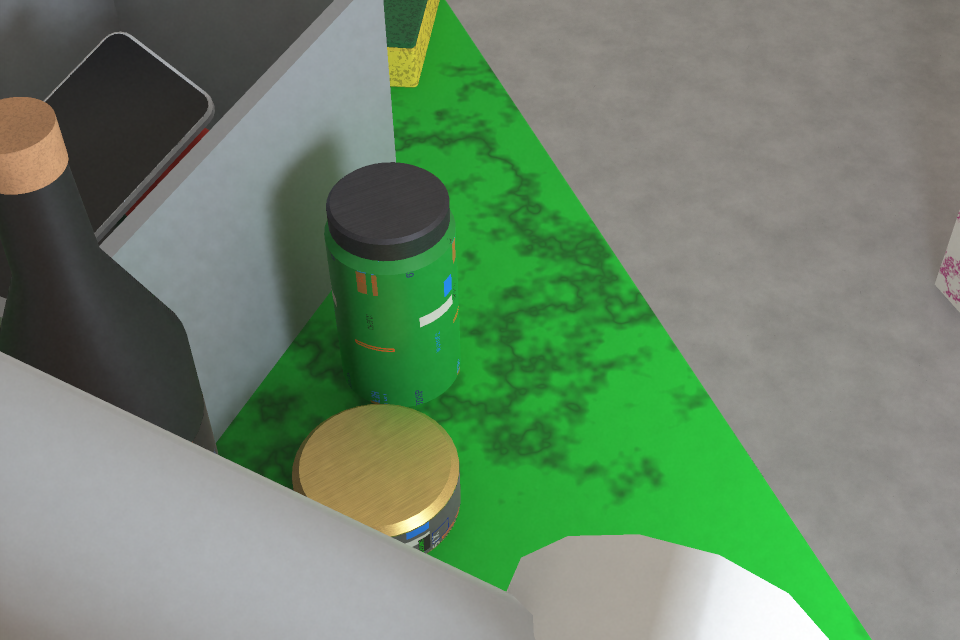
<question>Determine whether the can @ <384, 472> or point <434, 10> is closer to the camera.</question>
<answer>the can @ <384, 472></answer>
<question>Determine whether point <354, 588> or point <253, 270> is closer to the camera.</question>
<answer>point <354, 588></answer>
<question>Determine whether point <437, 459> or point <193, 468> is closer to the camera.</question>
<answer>point <193, 468></answer>
